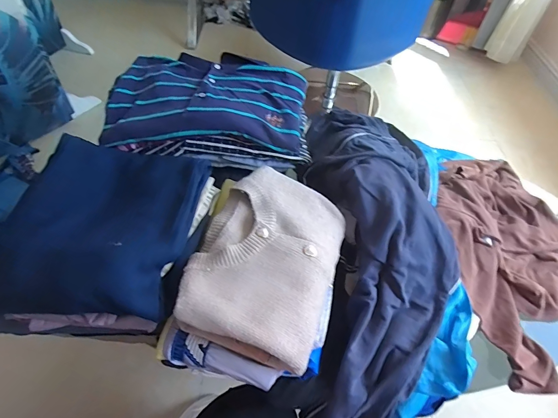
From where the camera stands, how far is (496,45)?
74.40 inches

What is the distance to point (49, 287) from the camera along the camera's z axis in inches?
15.88

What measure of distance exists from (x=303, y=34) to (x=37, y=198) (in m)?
1.306

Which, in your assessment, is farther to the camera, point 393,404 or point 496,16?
point 496,16

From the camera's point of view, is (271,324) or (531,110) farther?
(531,110)

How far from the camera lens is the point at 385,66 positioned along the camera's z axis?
1.897 m

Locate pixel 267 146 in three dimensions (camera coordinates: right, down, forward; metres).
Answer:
(-0.019, -0.104, 0.574)

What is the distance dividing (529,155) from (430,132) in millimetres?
415

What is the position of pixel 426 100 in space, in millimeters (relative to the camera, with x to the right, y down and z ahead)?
(728, -535, 1703)

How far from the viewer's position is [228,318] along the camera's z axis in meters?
0.397

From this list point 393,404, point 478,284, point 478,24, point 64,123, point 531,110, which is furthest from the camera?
point 478,24

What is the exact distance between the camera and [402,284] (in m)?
0.532

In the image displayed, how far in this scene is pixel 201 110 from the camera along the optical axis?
56.2 centimetres

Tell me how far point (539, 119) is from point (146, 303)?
2095 mm

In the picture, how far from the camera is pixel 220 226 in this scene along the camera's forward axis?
0.489 metres

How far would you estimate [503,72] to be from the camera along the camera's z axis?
6.309 feet

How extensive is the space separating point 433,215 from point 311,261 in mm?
240

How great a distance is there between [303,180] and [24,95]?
46.76 inches

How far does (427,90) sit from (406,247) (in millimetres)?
1501

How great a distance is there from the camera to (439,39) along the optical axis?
2122mm

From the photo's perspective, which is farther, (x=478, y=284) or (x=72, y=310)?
(x=478, y=284)

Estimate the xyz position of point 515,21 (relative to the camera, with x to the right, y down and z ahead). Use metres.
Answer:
(1.214, -0.965, 1.769)

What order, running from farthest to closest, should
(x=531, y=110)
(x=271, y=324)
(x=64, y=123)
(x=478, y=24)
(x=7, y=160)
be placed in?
(x=478, y=24)
(x=531, y=110)
(x=64, y=123)
(x=7, y=160)
(x=271, y=324)
